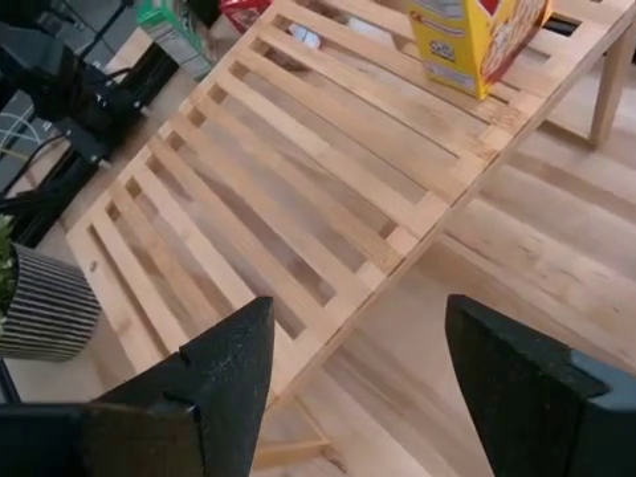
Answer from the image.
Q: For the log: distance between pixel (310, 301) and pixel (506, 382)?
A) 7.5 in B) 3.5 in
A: A
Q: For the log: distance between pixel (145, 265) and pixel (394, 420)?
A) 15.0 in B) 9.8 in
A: B
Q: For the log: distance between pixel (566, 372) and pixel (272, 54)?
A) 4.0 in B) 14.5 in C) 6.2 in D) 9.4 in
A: B
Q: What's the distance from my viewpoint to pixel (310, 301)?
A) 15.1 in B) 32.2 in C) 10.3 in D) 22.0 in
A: C
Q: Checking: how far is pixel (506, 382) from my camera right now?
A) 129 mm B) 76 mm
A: B
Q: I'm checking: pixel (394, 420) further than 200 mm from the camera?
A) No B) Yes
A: B
